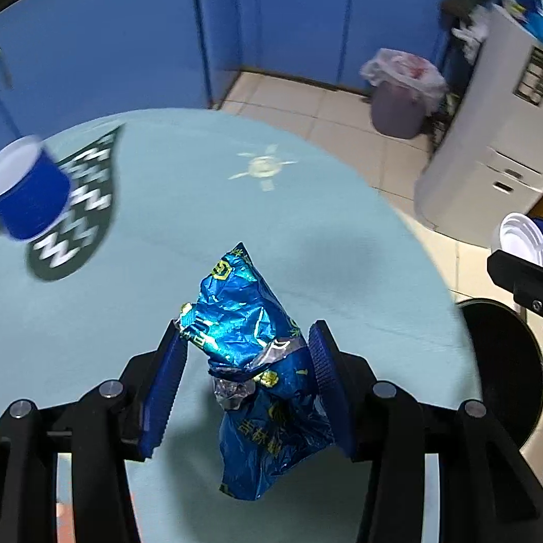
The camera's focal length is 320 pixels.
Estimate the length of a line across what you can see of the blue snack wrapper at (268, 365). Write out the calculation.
Physical span ≈ 3.4 cm
Opposite edges: (215, 380), (309, 355)
Span in pixels = √((309 - 215)² + (380 - 355)²) = 97 px
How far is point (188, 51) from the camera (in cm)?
88.1
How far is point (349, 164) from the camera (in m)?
1.053
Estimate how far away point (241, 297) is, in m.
0.114
